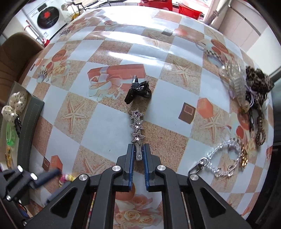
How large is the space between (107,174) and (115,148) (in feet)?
0.200

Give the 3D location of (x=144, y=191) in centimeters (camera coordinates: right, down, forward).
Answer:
(0.9, 9.1, 11.7)

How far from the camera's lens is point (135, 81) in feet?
0.444

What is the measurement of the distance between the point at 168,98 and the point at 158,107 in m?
0.020

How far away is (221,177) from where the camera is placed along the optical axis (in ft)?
0.368

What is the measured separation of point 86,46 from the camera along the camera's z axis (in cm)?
17.1

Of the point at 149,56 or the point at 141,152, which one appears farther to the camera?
the point at 149,56

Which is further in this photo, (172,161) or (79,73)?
(79,73)

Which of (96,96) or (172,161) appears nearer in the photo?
(172,161)

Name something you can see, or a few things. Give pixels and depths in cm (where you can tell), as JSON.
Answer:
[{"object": "clear chain", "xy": [221, 158]}, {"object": "silver star hair clip", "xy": [137, 124], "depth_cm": 13.4}, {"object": "leopard scrunchie", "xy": [258, 82]}]

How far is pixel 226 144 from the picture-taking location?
121 millimetres

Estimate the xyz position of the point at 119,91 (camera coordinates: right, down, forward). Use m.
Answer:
(-0.025, -0.040, 0.145)

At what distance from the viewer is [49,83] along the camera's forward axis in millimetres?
159

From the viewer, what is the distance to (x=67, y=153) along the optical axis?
0.428 ft

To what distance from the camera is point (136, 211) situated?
11.0 centimetres

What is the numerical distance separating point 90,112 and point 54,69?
6.26 inches

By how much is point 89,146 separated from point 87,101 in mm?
65

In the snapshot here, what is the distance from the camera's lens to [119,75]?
0.494ft
